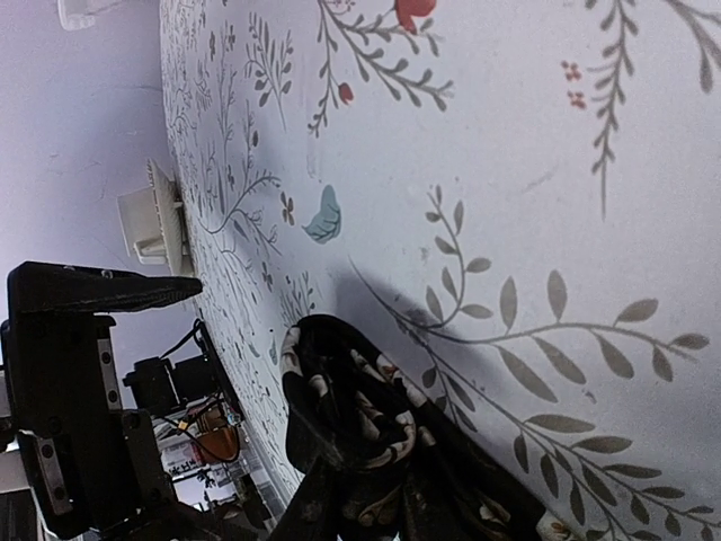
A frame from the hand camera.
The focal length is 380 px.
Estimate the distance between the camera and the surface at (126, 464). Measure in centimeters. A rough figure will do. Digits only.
15

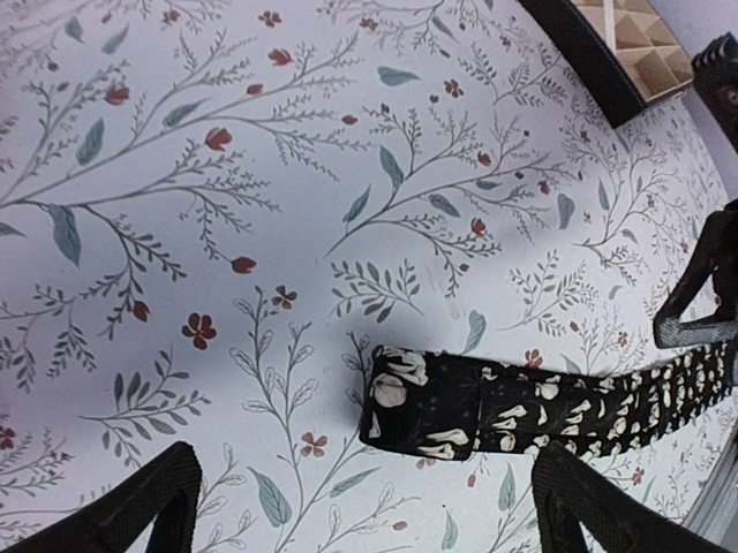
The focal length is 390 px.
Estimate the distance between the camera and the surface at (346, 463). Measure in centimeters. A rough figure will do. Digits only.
18

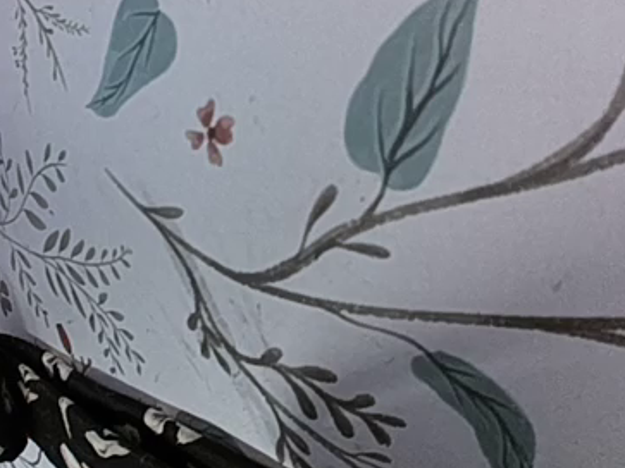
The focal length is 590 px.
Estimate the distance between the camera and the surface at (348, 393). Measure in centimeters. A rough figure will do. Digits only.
9

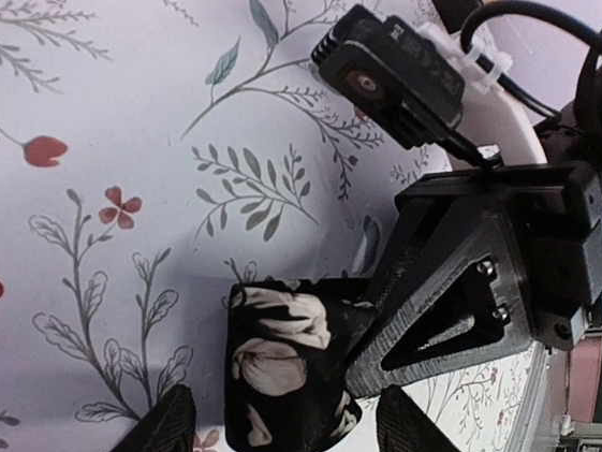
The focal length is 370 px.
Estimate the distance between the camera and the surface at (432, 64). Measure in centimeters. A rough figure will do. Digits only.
11

